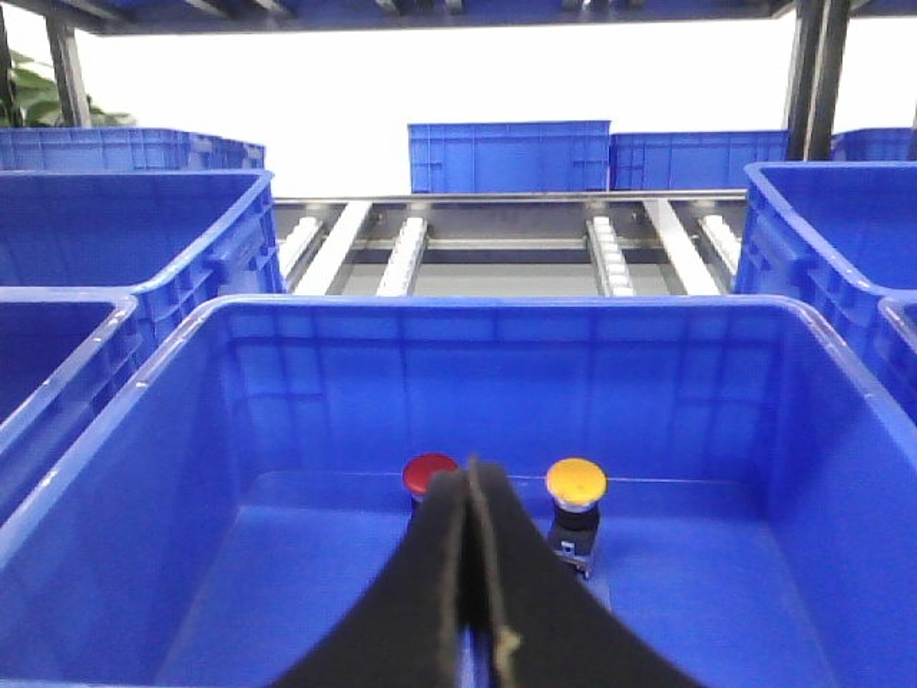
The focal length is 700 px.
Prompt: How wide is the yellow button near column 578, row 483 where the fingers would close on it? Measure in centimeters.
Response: Approximately 3.9 cm.

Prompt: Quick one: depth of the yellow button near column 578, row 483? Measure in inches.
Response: Somewhere near 18.1 in.

